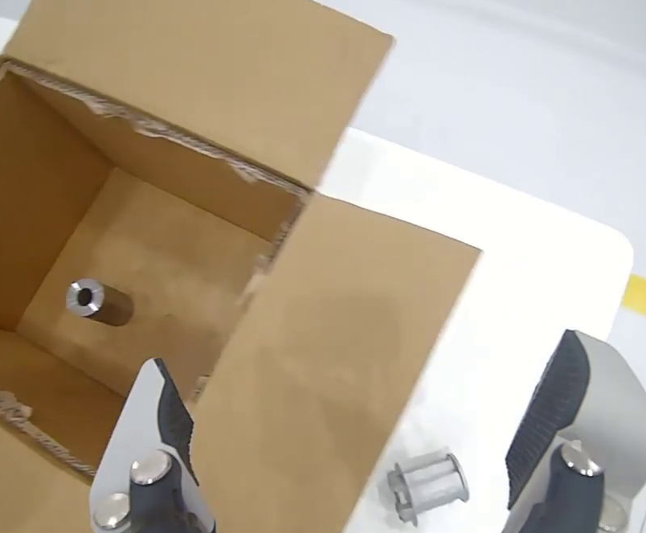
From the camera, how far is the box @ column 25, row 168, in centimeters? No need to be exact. around 42 centimetres
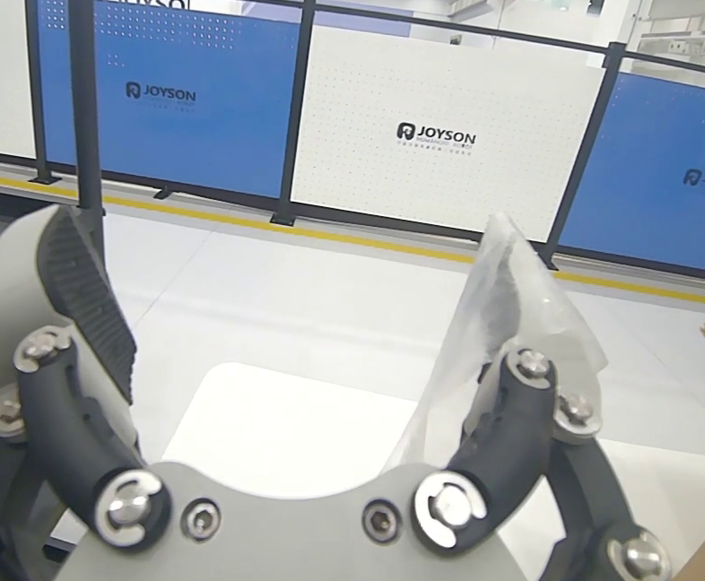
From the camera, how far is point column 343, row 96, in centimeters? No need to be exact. around 207 centimetres
